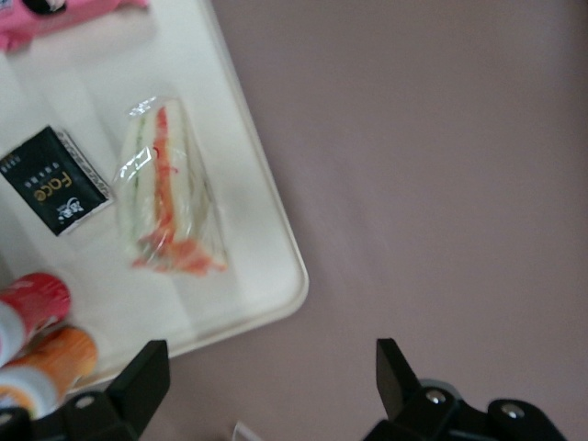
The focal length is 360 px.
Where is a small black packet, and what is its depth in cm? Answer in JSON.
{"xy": [55, 193], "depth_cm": 27.6}
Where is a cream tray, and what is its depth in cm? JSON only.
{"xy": [266, 230], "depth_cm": 32.3}
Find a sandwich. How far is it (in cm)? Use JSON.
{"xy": [166, 193], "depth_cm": 23.2}
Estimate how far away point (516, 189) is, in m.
0.34
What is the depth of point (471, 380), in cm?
36.4
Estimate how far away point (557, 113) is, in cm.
33.0
